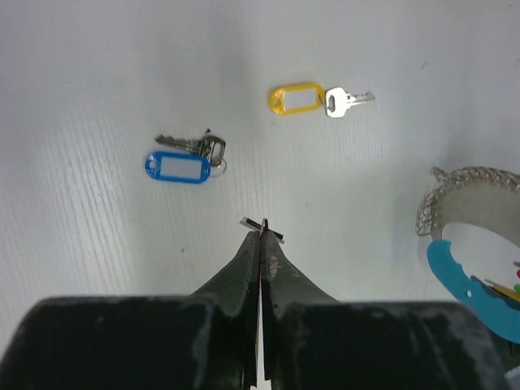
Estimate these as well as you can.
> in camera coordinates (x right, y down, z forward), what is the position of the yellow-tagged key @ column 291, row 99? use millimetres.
(22, -79, 263)
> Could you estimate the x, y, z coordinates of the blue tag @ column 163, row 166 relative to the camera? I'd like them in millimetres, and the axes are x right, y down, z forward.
(-76, -21, 238)
